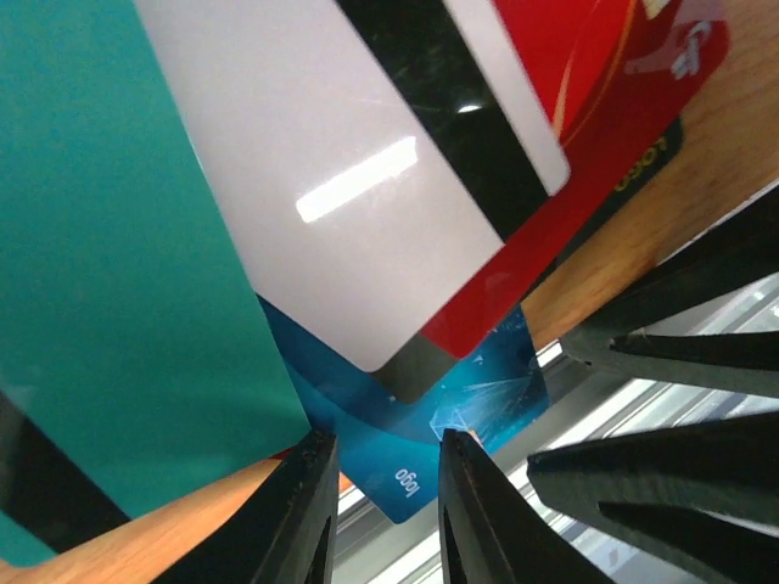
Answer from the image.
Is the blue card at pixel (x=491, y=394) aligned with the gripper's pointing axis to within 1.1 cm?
no
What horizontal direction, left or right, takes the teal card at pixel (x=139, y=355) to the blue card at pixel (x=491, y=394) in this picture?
right
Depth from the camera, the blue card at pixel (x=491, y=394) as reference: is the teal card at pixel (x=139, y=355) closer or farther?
closer
